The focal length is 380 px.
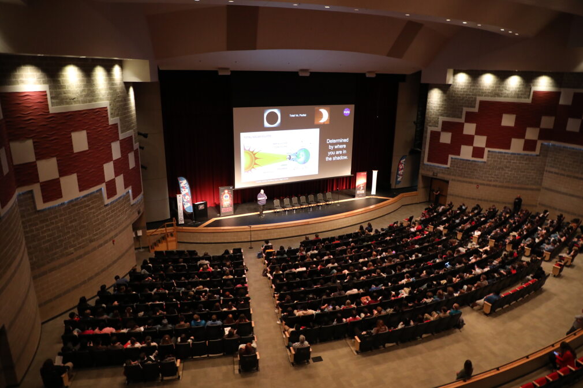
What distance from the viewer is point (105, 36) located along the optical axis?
10.3 metres

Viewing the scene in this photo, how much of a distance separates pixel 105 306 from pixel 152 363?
2.61 meters

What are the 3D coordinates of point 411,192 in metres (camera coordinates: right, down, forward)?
(6.50, -0.06, 20.86)

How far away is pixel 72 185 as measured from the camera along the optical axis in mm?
10164

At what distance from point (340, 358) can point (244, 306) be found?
104 inches

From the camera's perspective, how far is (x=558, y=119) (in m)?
17.0

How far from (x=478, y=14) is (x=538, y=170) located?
9223 mm

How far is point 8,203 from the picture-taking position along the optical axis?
7.99 metres

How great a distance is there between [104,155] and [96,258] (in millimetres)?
3058

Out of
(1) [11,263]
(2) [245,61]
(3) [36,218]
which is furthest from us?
(2) [245,61]

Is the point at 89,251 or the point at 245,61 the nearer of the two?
the point at 89,251

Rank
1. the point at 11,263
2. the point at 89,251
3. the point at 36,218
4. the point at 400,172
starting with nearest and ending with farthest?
the point at 11,263
the point at 36,218
the point at 89,251
the point at 400,172

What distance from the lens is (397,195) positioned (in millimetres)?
20406

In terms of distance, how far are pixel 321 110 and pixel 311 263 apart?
361 inches

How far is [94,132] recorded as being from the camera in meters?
10.9

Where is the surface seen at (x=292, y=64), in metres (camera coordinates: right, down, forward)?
(0.04, -5.42, 16.12)

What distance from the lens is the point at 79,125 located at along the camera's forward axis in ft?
33.6

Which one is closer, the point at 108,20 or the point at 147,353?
the point at 147,353

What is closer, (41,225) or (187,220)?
(41,225)

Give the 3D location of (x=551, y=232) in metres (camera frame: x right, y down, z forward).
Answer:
(10.15, 1.51, 15.00)

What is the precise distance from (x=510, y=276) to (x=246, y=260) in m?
8.53

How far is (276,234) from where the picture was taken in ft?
52.9

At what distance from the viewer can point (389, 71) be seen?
1931 cm
